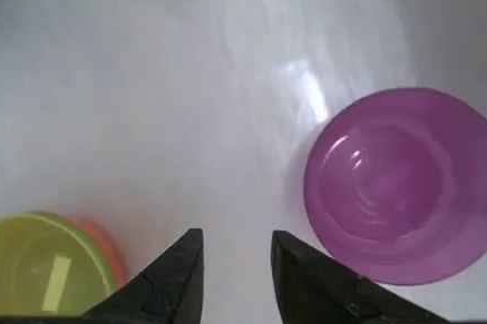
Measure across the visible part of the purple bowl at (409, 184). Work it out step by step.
Actual size ≈ 13.5 cm
Edges: (408, 88), (408, 285)
Apparent size = 285 − 88 = 197 px
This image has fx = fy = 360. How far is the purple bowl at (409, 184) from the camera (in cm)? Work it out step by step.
Depth = focal length × actual size / apparent size = 360 × 13.5 / 197 = 24.7 cm
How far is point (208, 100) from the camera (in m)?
0.269
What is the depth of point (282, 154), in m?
0.265
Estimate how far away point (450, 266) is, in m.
0.235
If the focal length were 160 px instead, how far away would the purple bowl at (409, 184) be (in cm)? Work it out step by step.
Depth = focal length × actual size / apparent size = 160 × 13.5 / 197 = 11.0 cm
